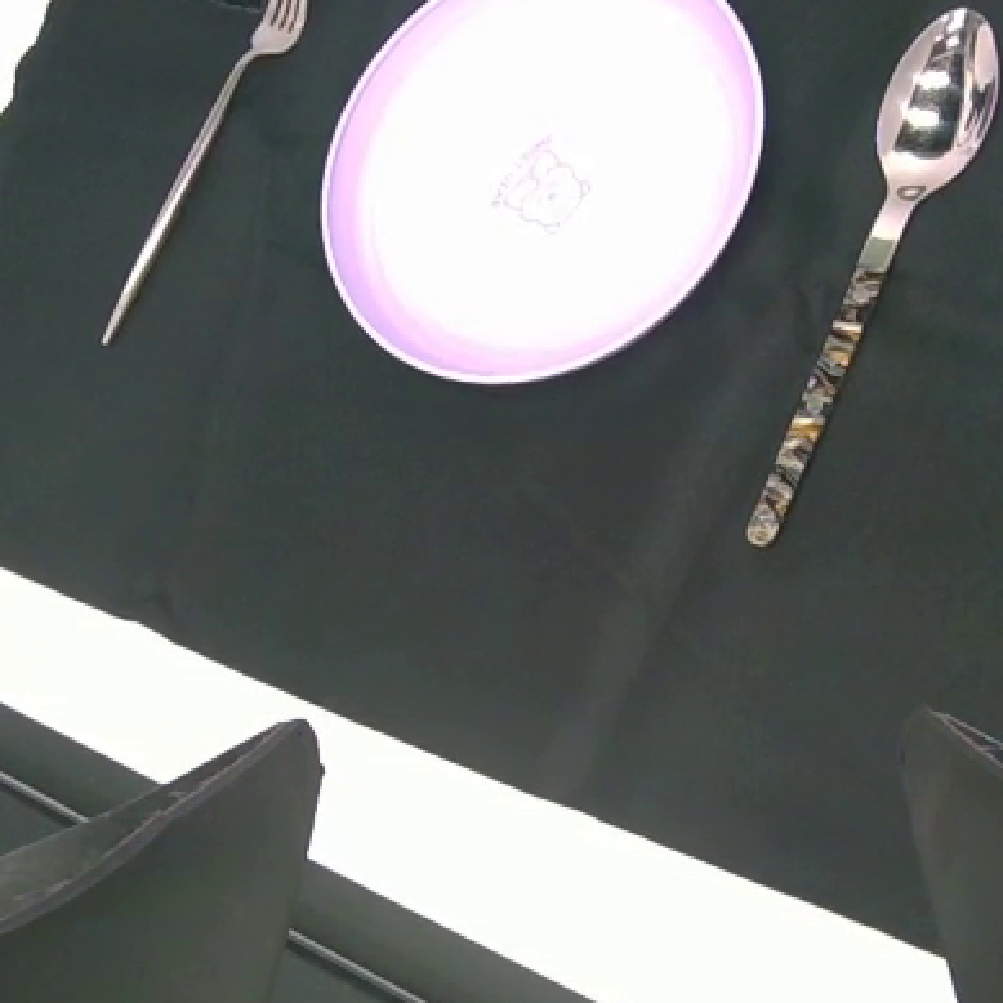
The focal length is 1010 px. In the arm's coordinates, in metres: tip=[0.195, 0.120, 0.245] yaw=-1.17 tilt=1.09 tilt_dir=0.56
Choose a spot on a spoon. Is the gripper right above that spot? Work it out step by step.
Spoon: at (942, 91)
Going straight down, the gripper lands at: (808, 781)
Offset right in the image ~ 0.064 m
Offset up in the image ~ 0.253 m
Image right, in the arm's axes = (cos(yaw), sin(yaw)) = (cos(-1.17), sin(-1.17)) = (0.390, -0.921)
Image up, in the arm's axes = (-sin(yaw), cos(yaw)) = (0.921, 0.390)
Move = offset right * image right + offset up * image up = 0.064 * (0.390, -0.921) + 0.253 * (0.921, 0.390) = (0.258, 0.040) m
Goal = tip + move = (0.195, 0.120) + (0.258, 0.040) = (0.453, 0.160) m
Length of the move = sqrt(0.258**2 + 0.040**2) = 0.261 m
Lined up (within 0.02 m)? 0.261 >= 0.02, so no
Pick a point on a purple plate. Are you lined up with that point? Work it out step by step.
Purple plate: at (542, 163)
Going straight down, the gripper lands at: (808, 781)
Offset right in the image ~ -0.104 m
Offset up in the image ~ 0.270 m
Image right, in the arm's axes = (cos(yaw), sin(yaw)) = (cos(-1.17), sin(-1.17)) = (0.390, -0.921)
Image up, in the arm's axes = (-sin(yaw), cos(yaw)) = (0.921, 0.390)
Move = offset right * image right + offset up * image up = -0.104 * (0.390, -0.921) + 0.270 * (0.921, 0.390) = (0.208, 0.201) m
Goal = tip + move = (0.195, 0.120) + (0.208, 0.201) = (0.403, 0.321) m
Length of the move = sqrt(0.208**2 + 0.201**2) = 0.289 m
Lined up (within 0.02 m)? 0.289 >= 0.02, so no
